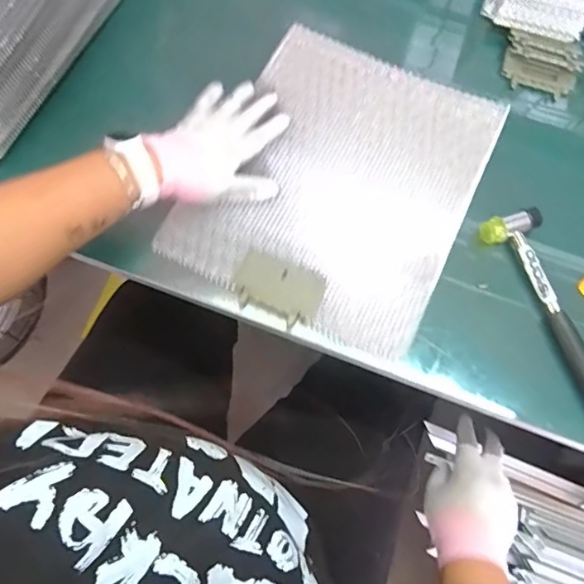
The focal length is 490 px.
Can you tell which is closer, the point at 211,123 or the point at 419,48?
the point at 211,123

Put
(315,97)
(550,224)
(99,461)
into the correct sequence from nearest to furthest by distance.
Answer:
(99,461), (315,97), (550,224)

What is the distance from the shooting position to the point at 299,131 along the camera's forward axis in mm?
544

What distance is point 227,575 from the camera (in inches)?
10.49

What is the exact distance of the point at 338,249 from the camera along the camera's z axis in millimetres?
502

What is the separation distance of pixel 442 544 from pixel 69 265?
0.967 m

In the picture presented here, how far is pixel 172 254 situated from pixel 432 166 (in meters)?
0.300

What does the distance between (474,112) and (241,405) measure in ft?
2.780

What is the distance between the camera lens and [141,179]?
434 millimetres

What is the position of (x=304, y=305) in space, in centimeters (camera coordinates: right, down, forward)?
(1.3, 1.3, 48.0)

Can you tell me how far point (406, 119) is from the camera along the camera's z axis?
0.566m

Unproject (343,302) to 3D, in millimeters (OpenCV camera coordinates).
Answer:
(51, 10, 479)

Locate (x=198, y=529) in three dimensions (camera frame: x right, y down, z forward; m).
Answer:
(-0.056, 0.141, 0.289)

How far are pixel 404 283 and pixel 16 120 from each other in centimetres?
43.6

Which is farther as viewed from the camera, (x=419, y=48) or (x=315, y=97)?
(x=419, y=48)

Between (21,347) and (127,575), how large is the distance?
39.82 inches

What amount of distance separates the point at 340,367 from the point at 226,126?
0.394 metres

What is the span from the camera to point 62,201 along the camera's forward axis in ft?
1.297

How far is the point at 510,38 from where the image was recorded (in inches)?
22.76

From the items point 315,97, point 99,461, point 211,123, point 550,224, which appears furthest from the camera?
point 550,224

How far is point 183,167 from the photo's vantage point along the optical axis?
46.9 centimetres

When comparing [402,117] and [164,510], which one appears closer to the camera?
[164,510]

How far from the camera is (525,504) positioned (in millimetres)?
593
